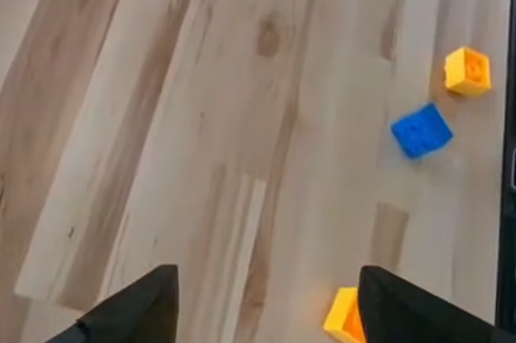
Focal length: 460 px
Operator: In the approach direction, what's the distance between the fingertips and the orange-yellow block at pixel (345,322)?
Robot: 160 millimeters
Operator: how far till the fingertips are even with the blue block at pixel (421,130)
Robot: 255 millimeters
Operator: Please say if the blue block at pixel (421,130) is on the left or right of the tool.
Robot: right
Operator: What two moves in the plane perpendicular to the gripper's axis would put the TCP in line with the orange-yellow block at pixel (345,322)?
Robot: right 61 millimeters; down 116 millimeters
